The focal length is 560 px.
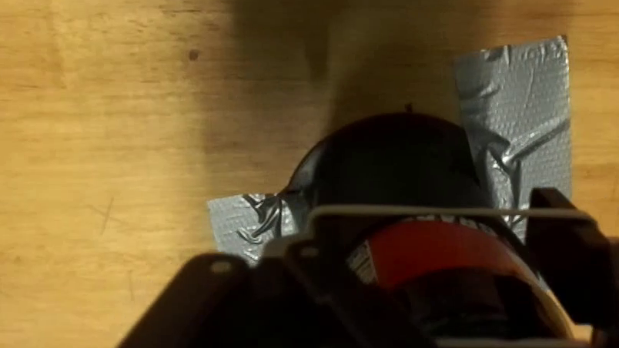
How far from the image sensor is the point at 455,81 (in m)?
0.234

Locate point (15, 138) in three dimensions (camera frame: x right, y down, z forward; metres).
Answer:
(-0.123, -0.015, 0.242)

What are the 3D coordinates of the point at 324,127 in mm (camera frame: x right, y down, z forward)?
(7, -20, 242)

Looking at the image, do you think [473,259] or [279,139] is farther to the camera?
[279,139]

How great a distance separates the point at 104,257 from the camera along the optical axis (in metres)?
0.266

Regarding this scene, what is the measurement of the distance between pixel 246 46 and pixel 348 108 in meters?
0.049

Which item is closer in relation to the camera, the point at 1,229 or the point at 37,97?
the point at 37,97

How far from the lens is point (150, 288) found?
0.896 ft

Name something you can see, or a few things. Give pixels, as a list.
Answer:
- rubber band [394,209]

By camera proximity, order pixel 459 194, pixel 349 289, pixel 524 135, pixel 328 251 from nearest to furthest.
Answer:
pixel 349 289
pixel 328 251
pixel 459 194
pixel 524 135

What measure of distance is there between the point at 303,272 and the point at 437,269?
0.056m

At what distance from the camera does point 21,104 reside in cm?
23.5

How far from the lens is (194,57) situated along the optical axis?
0.749 feet

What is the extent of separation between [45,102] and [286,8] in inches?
4.20

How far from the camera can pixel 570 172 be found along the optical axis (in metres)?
0.252

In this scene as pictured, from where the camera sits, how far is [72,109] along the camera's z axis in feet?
0.776

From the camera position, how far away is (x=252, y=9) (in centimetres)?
22.1

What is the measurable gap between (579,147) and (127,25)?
0.200 m
